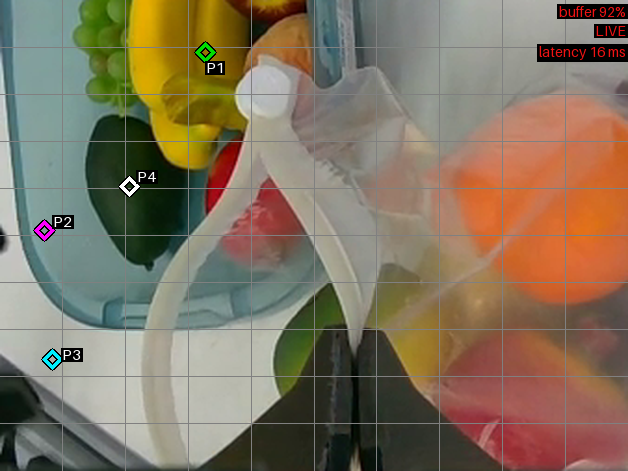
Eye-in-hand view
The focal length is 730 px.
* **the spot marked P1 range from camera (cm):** 44
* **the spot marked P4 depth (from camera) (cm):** 48
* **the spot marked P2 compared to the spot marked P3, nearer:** spot marked P2
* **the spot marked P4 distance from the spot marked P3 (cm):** 20
